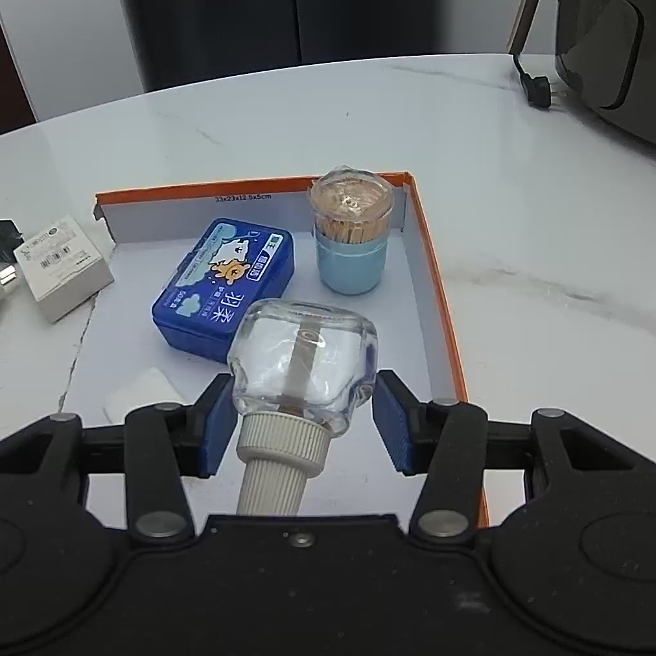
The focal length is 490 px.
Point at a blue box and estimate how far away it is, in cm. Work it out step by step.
Position in the image: (242, 262)
Endpoints: (177, 348), (270, 227)
Size in the image = √((270 − 177)² + (348 − 227)²) = 153 px
Physical size ≈ 9.2 cm
Depth = focal length × physical size / size in the image = 490 × 9.2 / 153 = 29.5 cm
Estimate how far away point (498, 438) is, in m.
0.084
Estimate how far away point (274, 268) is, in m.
0.280
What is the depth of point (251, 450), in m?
0.107
